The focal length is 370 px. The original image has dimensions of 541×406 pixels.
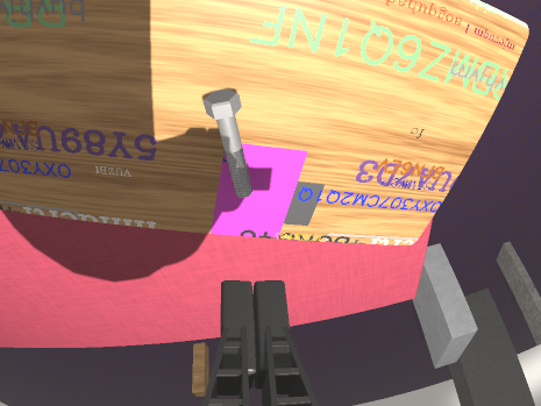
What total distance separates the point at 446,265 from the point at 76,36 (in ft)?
6.107

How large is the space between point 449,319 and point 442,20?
1.622 m

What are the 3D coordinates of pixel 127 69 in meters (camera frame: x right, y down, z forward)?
(-0.083, -0.079, 0.197)

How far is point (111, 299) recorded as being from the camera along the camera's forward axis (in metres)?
0.366

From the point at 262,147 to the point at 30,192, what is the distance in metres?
0.187

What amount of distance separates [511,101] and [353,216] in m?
1.360

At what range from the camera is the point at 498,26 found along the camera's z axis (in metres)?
0.197

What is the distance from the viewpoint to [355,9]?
18.8cm

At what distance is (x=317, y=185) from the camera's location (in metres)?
0.277

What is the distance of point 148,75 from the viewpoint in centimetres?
20.2

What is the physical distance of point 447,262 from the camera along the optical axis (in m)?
1.713

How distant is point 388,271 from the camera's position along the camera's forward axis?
37.4 centimetres

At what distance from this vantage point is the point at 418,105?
0.236 metres

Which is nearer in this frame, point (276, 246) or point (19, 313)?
point (276, 246)

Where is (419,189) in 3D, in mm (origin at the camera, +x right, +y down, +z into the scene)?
(124, -10, 292)
